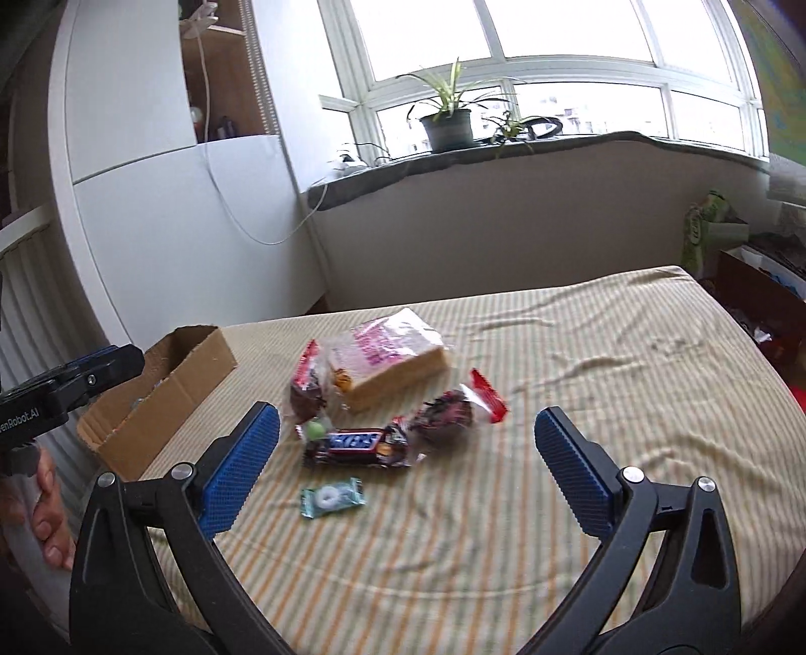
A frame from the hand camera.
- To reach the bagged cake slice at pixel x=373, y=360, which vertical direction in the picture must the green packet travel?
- Up.
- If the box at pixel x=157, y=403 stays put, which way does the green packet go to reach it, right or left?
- Left.
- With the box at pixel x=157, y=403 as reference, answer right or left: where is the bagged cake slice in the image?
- Right.
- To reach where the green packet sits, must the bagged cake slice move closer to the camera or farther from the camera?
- Closer.
